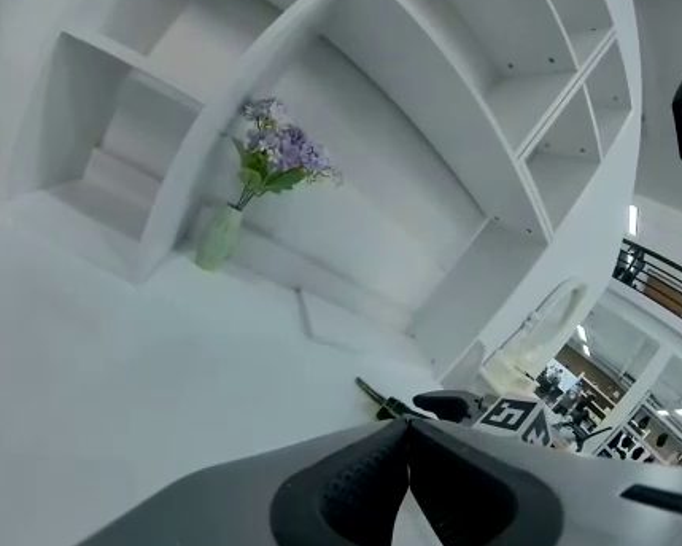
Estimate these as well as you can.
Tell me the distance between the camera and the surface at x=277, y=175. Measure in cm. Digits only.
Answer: 38.7
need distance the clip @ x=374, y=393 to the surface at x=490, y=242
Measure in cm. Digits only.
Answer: 59.8
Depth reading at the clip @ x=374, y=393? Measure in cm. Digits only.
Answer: 39.9
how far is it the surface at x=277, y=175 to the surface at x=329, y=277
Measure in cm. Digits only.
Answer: 33.1
